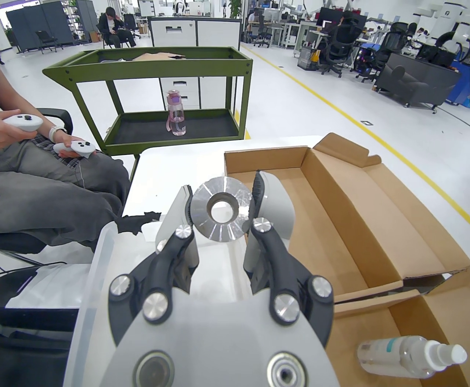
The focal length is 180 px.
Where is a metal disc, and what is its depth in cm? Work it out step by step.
Pixel: (224, 188)
Edge pixels: (218, 241), (222, 176)
Size in the image = √((222 - 218)² + (241 - 176)²) = 65 px
Actual size ≈ 4.1 cm
Depth = focal length × actual size / size in the image = 180 × 4.1 / 65 = 11.4 cm
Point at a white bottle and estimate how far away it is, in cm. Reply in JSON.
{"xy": [372, 352], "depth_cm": 18.6}
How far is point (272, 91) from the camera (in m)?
2.59
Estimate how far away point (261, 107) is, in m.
2.17
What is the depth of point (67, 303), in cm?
44.6
